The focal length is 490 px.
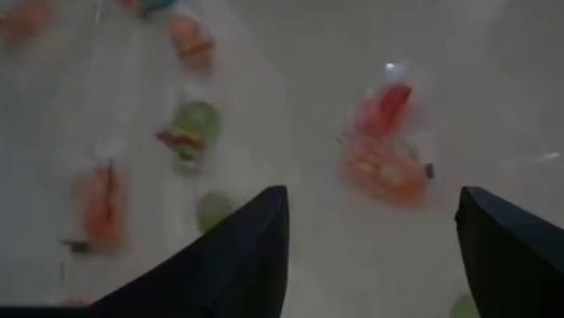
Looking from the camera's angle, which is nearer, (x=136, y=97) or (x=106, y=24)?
(x=136, y=97)

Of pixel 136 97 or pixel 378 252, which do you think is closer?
pixel 378 252

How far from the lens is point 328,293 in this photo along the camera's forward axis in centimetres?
23.4

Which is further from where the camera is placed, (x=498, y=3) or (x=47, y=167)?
(x=498, y=3)

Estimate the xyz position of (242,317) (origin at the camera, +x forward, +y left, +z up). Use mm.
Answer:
(71, 5, -22)

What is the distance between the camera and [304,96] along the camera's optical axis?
32.5 cm

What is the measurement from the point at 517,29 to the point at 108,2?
33.7cm

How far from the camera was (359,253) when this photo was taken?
0.244 m

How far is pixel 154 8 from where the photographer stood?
411 mm

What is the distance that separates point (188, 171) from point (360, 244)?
0.108 metres

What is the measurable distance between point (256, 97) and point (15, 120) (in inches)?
6.13

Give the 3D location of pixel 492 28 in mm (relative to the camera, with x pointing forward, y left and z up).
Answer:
(356, -162, 100)

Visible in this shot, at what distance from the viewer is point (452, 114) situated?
30.0 centimetres

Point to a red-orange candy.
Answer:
[383, 149]

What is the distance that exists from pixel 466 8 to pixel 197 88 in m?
0.222

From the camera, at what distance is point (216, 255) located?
7.3 cm

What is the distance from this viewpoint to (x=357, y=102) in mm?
315

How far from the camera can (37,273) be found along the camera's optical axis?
257 millimetres
